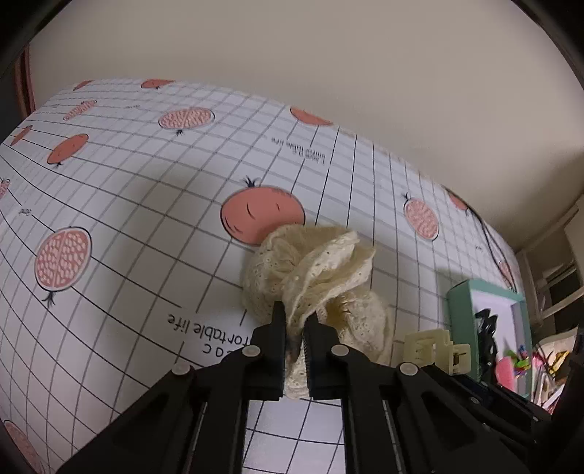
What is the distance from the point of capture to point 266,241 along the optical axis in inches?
5.88

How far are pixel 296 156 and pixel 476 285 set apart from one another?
0.820 ft

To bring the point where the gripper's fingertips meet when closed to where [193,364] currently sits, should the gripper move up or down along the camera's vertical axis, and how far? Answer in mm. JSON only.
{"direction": "down", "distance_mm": 34}

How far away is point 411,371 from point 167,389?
83 millimetres

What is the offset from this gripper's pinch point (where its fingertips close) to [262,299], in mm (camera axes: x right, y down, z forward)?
(-17, -6, 0)

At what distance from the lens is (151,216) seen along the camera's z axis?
151 mm

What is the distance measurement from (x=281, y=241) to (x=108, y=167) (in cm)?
19.7

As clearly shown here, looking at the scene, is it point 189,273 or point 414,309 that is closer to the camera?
point 189,273

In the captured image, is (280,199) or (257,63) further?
(257,63)

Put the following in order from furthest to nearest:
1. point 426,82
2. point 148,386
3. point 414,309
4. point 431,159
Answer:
1. point 431,159
2. point 426,82
3. point 414,309
4. point 148,386

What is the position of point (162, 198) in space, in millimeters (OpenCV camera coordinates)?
(-107, -43, 161)

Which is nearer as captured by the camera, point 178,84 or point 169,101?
point 169,101

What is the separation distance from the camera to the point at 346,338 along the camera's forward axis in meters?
0.119

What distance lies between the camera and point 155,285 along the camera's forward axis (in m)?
0.129

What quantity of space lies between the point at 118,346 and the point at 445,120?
0.487 m

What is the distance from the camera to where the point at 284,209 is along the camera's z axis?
190mm

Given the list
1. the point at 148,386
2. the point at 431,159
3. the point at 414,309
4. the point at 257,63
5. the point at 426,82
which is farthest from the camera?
the point at 431,159

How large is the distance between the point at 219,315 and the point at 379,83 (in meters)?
0.370

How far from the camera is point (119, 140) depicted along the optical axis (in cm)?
18.0

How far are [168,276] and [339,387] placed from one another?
0.124 meters

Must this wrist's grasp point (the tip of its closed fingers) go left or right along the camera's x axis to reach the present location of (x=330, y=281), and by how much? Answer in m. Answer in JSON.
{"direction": "right", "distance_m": 0.022}

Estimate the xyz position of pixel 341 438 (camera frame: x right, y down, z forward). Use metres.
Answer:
(0.034, 0.128, 0.109)

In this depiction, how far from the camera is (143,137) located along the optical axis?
7.51 inches

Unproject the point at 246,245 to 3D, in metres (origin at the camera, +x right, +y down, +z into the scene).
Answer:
(-0.033, -0.004, 0.163)

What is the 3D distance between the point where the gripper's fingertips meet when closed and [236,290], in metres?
0.039

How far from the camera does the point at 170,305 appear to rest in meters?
0.126

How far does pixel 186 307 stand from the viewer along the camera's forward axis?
12.9cm
